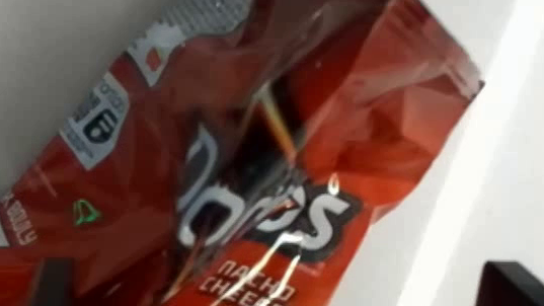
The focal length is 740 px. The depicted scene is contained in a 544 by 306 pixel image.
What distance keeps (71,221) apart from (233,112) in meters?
0.065

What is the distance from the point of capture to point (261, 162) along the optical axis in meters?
0.154

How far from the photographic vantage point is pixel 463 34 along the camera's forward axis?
25.5cm

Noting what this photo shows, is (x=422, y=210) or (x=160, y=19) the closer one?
(x=160, y=19)

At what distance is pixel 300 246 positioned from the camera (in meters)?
0.199

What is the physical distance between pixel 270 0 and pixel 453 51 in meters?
0.041

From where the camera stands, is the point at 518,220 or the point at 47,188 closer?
the point at 47,188

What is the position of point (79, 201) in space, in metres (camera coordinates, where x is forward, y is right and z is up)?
(0.199, -0.053, -0.013)

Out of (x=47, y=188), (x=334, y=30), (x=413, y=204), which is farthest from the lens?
(x=413, y=204)

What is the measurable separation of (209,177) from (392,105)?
2.21 inches

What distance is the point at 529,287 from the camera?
15.1cm

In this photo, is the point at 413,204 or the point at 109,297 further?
the point at 413,204

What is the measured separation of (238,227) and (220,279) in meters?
0.036

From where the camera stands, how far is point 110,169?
198 mm

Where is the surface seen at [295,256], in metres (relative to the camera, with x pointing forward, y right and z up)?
(0.199, 0.006, -0.028)

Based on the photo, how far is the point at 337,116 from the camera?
0.163 metres

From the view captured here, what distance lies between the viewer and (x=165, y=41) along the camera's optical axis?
0.205 m

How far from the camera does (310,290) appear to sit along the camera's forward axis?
20.5 cm

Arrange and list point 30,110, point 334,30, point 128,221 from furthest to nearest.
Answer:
point 30,110, point 128,221, point 334,30

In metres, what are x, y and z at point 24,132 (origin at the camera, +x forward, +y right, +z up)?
(0.228, -0.078, 0.007)

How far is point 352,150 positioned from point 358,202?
0.053ft

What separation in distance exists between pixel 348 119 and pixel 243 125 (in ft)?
0.101

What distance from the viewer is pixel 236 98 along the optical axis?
15.9cm
